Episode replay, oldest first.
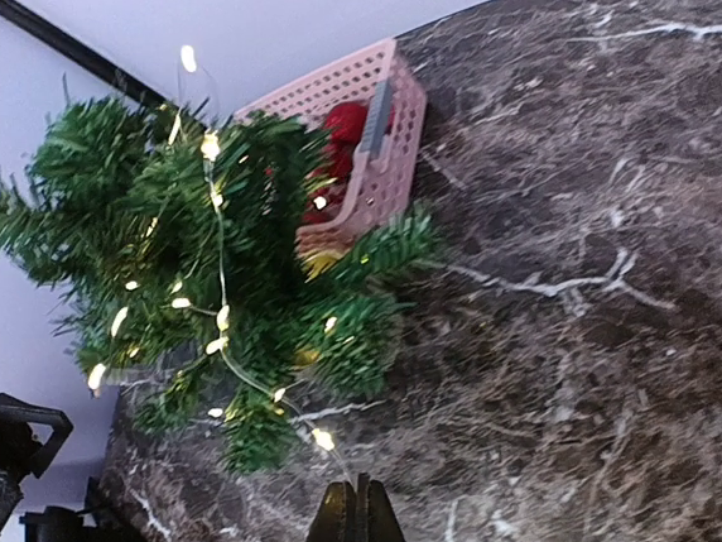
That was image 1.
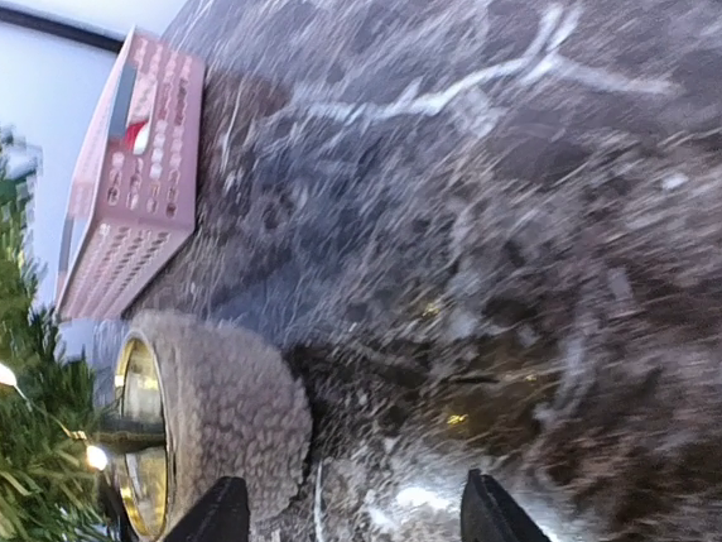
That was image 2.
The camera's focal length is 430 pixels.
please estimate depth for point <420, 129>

15.9 cm

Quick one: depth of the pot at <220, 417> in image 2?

14.1 cm

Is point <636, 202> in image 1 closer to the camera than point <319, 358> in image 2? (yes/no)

no

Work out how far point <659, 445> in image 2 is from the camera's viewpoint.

8.4 cm

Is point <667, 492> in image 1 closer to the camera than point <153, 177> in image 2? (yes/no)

yes

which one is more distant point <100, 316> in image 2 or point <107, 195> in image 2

point <100, 316> in image 2

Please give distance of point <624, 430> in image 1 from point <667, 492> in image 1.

4.7 cm

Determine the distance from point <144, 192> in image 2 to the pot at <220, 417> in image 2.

20.6 cm

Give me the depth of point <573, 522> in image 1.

20.4 cm

